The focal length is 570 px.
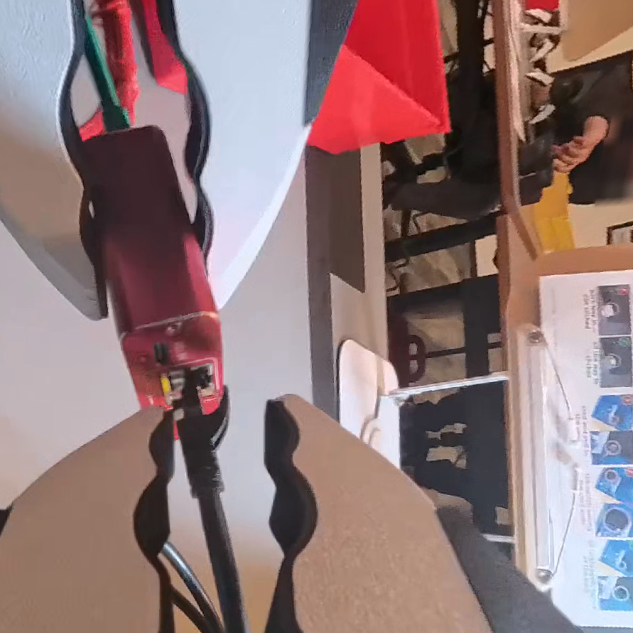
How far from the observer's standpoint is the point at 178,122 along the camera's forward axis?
377 mm

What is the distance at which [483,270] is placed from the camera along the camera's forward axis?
4.946m

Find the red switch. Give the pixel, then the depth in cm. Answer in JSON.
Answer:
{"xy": [153, 276], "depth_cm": 13.2}

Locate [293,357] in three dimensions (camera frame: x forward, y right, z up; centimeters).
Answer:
(46.8, -2.3, -3.7)

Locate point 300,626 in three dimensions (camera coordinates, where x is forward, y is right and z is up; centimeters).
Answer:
(6.7, -0.2, -4.0)

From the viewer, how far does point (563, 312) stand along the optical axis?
0.516 meters

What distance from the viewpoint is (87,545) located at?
7.7 centimetres

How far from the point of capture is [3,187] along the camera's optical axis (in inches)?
4.96

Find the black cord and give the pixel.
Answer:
[219, 535]

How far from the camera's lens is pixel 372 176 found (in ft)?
2.323

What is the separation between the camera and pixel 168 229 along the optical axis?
14.1cm

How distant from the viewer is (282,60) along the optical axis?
130mm
